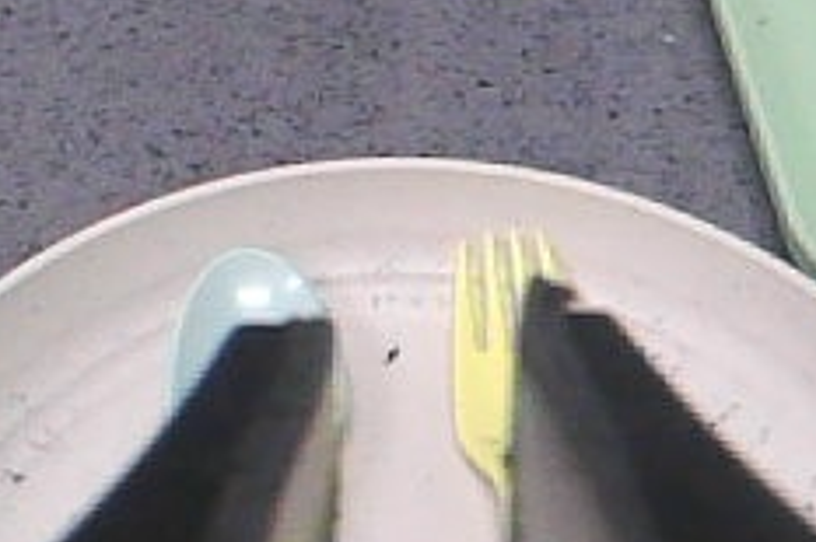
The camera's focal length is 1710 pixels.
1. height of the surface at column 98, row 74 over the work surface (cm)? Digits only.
0.0
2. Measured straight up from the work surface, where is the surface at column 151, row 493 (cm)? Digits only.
17.7
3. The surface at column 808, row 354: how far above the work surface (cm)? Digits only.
1.6
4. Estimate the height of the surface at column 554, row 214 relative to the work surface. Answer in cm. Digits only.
2.1
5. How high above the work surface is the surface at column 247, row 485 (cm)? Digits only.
17.7
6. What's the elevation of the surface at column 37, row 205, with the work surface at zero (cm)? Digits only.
0.0
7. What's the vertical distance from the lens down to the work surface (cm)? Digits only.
25.3
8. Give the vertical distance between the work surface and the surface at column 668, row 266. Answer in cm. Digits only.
1.7
